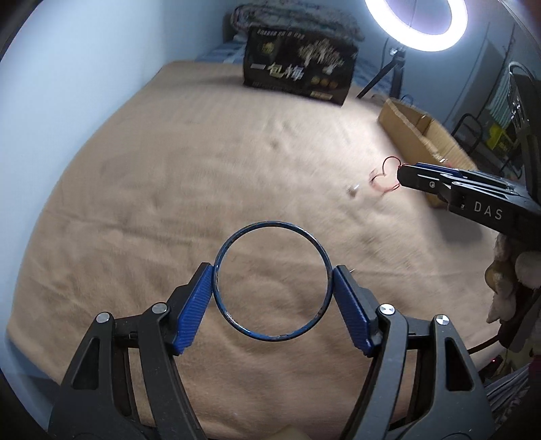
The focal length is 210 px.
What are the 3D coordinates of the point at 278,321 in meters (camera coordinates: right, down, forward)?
(0.005, 0.088, 0.156)

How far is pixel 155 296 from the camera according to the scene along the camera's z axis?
14.9cm

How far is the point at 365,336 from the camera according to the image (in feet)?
0.212

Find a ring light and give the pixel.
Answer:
[416, 24]

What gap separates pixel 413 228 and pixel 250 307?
222 millimetres

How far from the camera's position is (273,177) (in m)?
0.241

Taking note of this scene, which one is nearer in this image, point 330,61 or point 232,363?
point 232,363

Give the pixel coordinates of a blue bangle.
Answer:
(236, 242)

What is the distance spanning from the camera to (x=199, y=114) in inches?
11.96

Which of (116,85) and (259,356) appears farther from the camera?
(116,85)

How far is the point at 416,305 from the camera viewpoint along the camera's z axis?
0.170 metres

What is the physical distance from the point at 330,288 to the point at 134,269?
0.550ft

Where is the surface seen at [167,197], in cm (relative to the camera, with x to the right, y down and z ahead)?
(-11.3, -1.9, 20.7)

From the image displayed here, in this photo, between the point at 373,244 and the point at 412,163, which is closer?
the point at 373,244

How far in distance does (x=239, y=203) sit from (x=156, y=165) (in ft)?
0.403

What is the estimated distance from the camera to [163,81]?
1.277 feet

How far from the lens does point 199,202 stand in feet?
0.686

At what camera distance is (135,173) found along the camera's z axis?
0.218m

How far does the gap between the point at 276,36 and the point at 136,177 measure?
1.232ft
